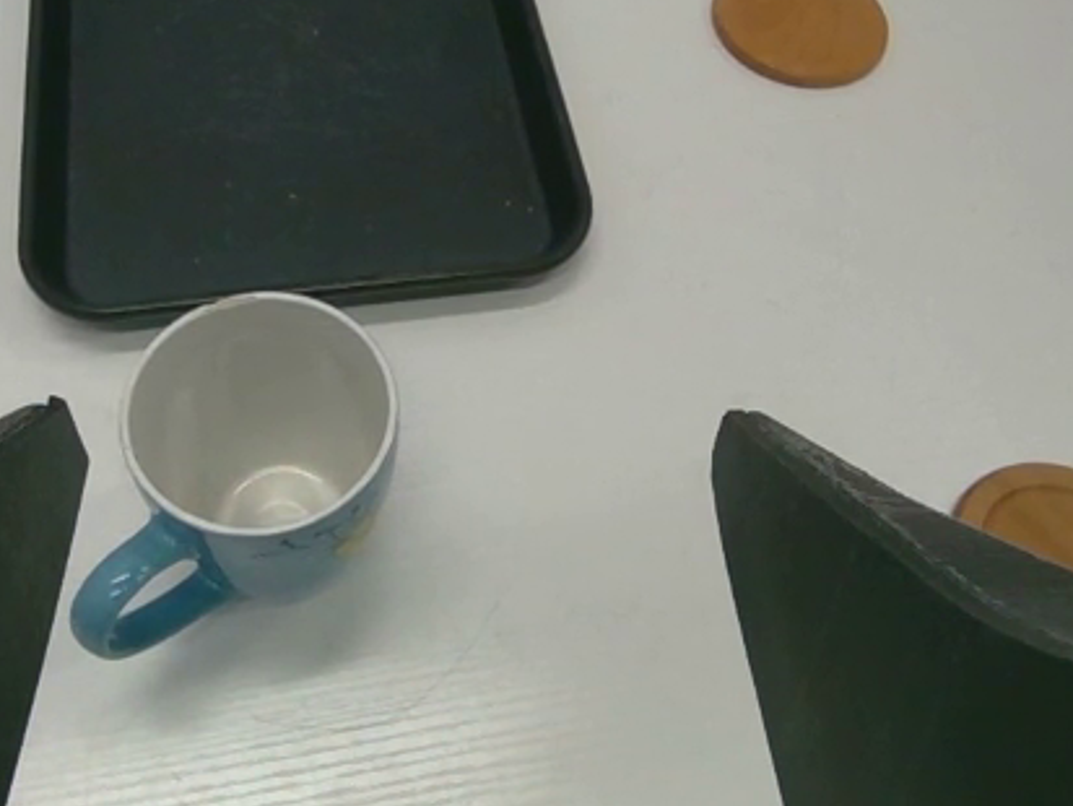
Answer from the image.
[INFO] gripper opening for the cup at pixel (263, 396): 76 millimetres
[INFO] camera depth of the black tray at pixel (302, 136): 526 millimetres
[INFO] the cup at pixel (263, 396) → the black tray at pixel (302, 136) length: 174 millimetres
